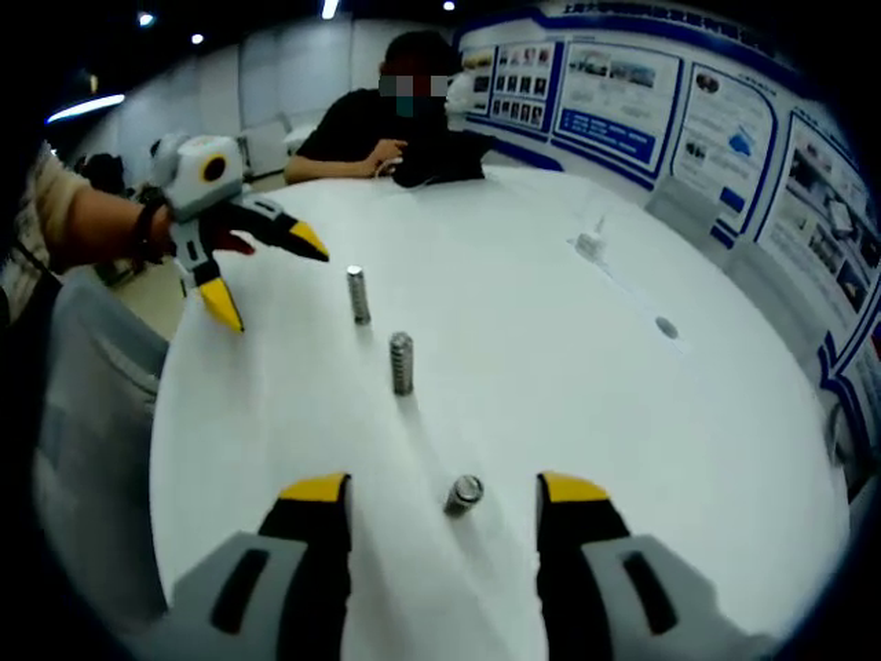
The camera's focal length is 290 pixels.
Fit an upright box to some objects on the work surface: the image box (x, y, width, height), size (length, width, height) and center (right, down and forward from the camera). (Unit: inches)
- silver metal bolt: [445, 475, 38, 41], [0.5, 0.5, 2.3], [0.4, 3.6, 5.4] in
- silver metal bolt: [390, 332, 24, 63], [0.5, 0.4, 2.2], [-1.0, 1.0, 7.8] in

